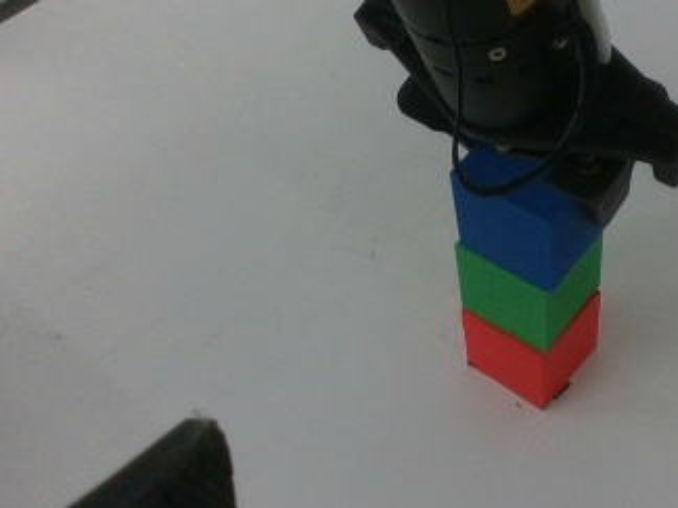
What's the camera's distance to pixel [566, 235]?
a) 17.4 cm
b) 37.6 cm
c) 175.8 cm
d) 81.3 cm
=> b
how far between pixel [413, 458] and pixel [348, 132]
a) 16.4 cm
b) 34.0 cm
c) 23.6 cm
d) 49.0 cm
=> c
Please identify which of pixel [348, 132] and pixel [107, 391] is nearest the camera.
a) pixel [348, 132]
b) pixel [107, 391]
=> b
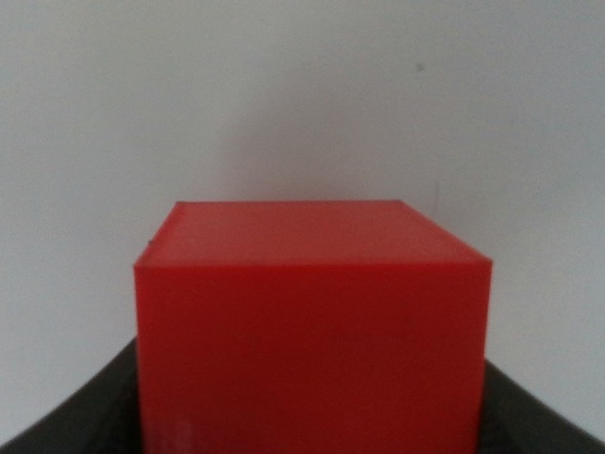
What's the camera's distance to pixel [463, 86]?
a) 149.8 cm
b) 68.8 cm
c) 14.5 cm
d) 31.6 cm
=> c
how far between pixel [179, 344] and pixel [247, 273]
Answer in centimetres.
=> 1.6 cm
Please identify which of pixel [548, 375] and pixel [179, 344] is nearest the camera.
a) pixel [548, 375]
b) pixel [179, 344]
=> b
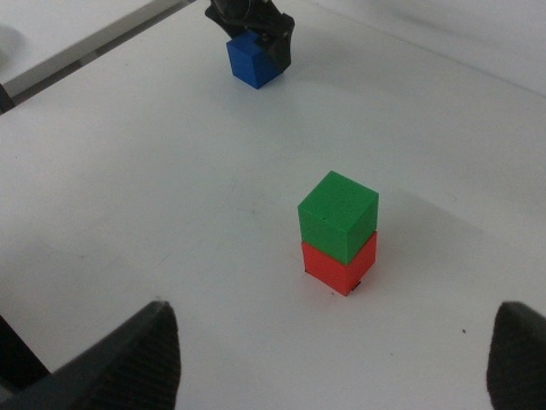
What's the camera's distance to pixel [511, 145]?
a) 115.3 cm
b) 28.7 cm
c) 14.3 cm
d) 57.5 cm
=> d
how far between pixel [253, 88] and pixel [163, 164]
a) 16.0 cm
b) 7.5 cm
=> a
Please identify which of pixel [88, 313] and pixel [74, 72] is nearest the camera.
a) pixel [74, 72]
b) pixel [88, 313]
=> b
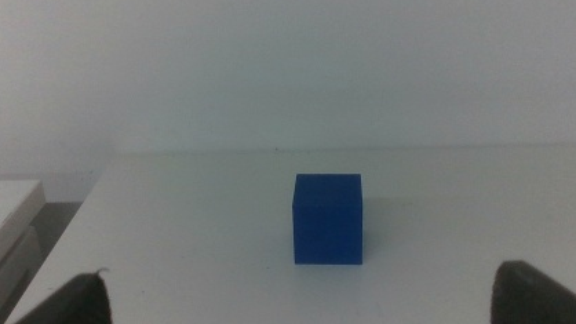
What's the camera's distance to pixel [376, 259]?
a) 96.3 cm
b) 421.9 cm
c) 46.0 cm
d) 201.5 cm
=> c
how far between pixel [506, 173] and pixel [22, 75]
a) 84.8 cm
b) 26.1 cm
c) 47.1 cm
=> c
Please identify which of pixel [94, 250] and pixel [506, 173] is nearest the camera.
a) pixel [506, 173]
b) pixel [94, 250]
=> b
